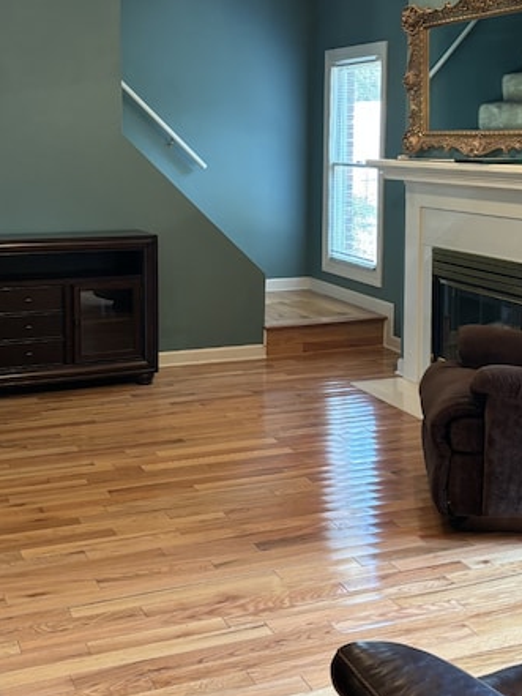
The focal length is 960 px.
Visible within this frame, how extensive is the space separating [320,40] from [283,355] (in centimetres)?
268

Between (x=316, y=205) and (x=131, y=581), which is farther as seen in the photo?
(x=316, y=205)

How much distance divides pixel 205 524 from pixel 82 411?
5.63ft

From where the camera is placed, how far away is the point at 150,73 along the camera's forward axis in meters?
7.13

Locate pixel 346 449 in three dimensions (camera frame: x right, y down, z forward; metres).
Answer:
(0.41, 0.47, 4.67)

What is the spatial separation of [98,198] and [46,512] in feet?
8.39

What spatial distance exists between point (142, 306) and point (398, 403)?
158cm

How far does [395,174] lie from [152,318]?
1.67m

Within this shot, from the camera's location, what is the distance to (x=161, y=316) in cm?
619

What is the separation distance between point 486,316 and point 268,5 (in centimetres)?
352

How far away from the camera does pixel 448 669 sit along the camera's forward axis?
1553 millimetres

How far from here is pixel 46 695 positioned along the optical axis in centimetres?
266

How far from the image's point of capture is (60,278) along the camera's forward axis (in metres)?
5.60

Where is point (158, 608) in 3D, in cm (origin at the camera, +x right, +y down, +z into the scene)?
(-32, 80, 312)

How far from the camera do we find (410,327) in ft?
19.1

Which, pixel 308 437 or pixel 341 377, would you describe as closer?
pixel 308 437

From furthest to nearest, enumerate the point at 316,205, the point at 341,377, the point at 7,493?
the point at 316,205, the point at 341,377, the point at 7,493

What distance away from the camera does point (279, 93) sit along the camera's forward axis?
24.8ft

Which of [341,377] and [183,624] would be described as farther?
[341,377]

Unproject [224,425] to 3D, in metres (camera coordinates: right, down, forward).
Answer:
(-0.19, 0.39, 5.03)

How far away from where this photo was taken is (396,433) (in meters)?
4.92

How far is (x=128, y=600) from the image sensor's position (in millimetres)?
3173

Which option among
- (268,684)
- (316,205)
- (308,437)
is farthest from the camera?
(316,205)
